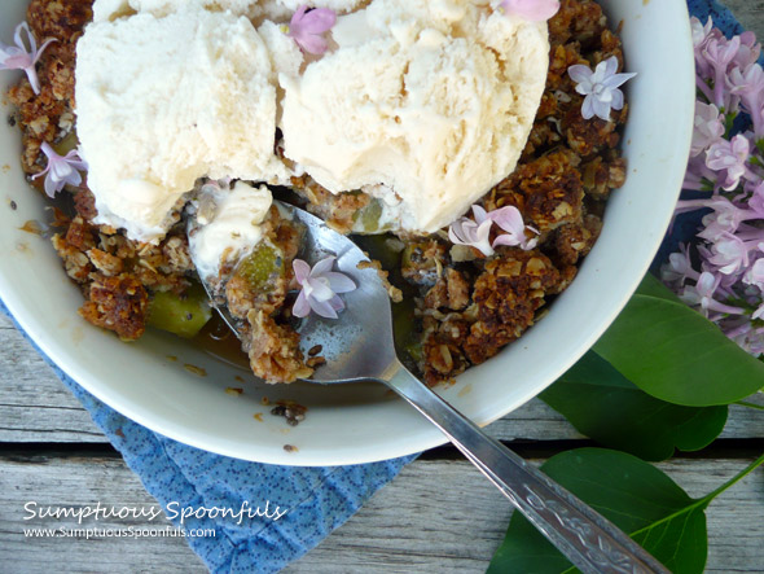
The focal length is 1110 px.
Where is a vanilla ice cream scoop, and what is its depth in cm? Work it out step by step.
Pixel: (171, 112)
Endpoints: (96, 220), (238, 16)
Size in pixels = √((238 − 96)² + (220 − 16)²) = 249 px
Physical size ≈ 5.7 cm
Distance from the camera = focal length × physical size ÷ size in pixels = 1110 × 5.7 ÷ 249 = 25.4 cm
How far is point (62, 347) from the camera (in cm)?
26.4
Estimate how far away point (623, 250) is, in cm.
25.9
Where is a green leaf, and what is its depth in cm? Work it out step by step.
Pixel: (629, 412)
Endpoints: (550, 386), (712, 439)
Size in pixels = √((712 − 550)² + (439 − 386)²) = 170 px
Physical size ≈ 4.8 cm
Distance from the camera = focal length × physical size ÷ size in pixels = 1110 × 4.8 ÷ 170 = 31.3 cm
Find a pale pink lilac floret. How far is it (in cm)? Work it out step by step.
Pixel: (483, 229)
Endpoints: (448, 229), (538, 232)
Size in pixels = √((538 − 448)² + (232 − 229)²) = 90 px
Physical size ≈ 2.1 cm
Distance from the camera = focal length × physical size ÷ size in pixels = 1110 × 2.1 ÷ 90 = 25.9 cm
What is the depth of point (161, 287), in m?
0.284
